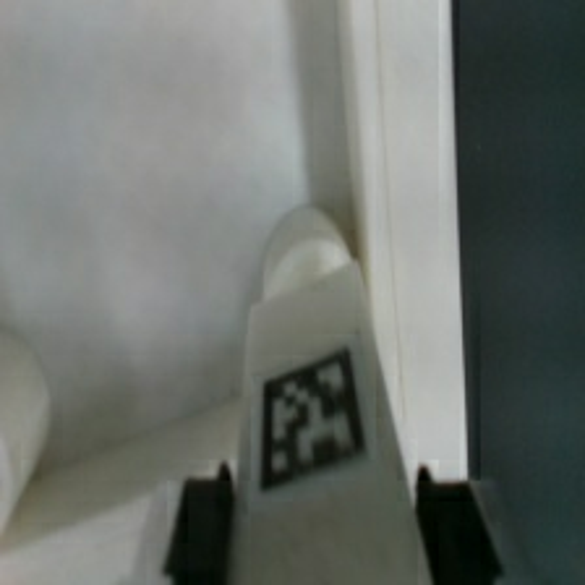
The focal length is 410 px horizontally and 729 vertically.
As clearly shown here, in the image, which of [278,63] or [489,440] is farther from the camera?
[489,440]

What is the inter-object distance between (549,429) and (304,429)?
0.482 ft

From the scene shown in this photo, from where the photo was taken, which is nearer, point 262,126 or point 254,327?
point 254,327

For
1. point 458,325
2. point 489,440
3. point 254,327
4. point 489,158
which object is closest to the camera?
point 254,327

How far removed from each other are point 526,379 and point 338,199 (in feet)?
0.30

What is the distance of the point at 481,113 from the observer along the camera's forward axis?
0.493ft

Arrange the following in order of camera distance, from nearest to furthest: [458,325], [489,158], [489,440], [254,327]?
[254,327] < [458,325] < [489,158] < [489,440]

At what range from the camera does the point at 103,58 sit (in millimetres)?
135

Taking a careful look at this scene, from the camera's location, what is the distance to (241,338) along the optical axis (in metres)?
0.15

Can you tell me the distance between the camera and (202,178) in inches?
5.66

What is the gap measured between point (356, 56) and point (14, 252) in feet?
0.40

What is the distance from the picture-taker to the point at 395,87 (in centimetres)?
11.8

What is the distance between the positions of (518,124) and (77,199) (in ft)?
0.52

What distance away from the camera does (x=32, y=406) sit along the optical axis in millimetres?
144

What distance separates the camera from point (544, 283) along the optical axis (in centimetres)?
16.4

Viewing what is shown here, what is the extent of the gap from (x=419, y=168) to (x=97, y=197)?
10.6cm

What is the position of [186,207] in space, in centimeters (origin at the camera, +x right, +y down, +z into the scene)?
(-3.9, -1.6, 14.5)

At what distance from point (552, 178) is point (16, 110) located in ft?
0.62

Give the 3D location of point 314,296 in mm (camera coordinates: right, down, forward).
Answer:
(4, 1, 98)

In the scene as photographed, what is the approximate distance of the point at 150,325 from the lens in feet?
0.50

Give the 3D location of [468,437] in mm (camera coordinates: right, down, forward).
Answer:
(72, 35, 174)

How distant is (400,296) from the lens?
13.0 cm

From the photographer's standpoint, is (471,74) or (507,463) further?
(507,463)
